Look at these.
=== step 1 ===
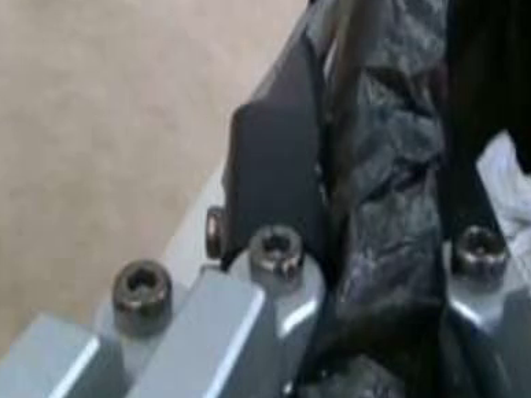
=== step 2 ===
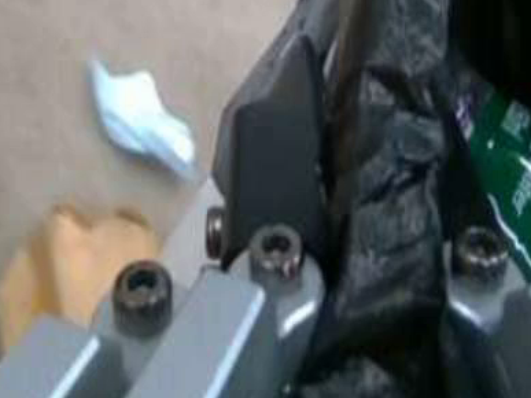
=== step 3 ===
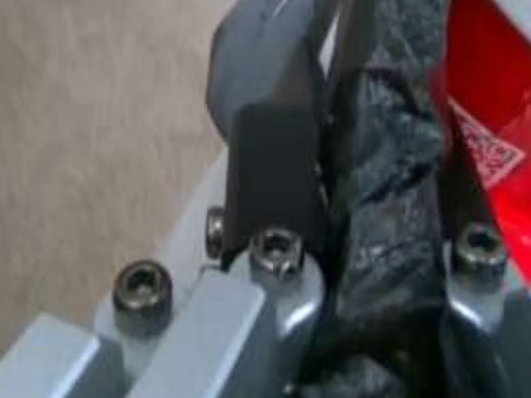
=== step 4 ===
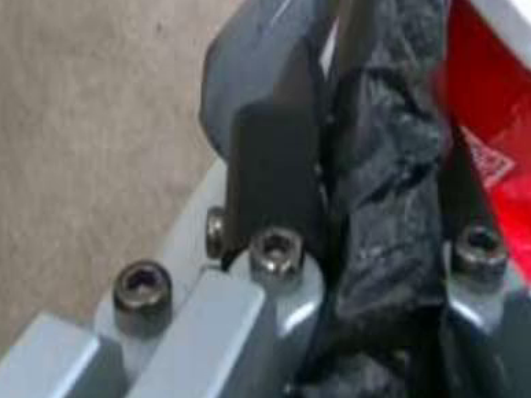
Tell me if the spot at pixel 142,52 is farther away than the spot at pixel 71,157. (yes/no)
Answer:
yes
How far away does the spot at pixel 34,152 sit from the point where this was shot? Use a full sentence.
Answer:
The depth of the spot at pixel 34,152 is 57 cm.
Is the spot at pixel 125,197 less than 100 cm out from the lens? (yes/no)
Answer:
yes
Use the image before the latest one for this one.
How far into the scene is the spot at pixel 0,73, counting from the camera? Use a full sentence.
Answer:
The range from the camera to the spot at pixel 0,73 is 54 cm.
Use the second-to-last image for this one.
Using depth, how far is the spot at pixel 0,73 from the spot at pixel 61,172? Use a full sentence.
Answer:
The Euclidean distance from the spot at pixel 0,73 to the spot at pixel 61,172 measures 8 cm.
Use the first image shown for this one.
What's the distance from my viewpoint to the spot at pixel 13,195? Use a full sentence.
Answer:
Measured from the camera, the spot at pixel 13,195 is 63 cm away.
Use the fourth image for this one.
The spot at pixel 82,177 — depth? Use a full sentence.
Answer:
Seen from the camera, the spot at pixel 82,177 lies at a depth of 60 cm.
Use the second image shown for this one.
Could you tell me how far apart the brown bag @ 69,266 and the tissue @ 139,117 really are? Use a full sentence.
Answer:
The segment joining the brown bag @ 69,266 and the tissue @ 139,117 has a length of 21 cm.
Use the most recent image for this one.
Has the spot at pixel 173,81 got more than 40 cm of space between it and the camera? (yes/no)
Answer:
yes
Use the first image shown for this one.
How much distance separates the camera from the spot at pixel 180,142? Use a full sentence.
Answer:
The camera sees the spot at pixel 180,142 at a depth of 79 cm.
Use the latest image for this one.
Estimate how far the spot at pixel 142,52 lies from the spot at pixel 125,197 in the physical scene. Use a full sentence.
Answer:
A straight line from the spot at pixel 125,197 to the spot at pixel 142,52 would be 13 cm long.
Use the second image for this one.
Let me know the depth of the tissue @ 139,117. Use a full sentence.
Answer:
Measured from the camera, the tissue @ 139,117 is 67 cm away.
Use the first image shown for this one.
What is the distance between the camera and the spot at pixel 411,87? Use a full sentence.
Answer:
The estimated depth of the spot at pixel 411,87 from the camera is 10 cm.
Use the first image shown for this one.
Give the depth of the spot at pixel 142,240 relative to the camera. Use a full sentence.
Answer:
The spot at pixel 142,240 appears at a camera distance of 69 cm.
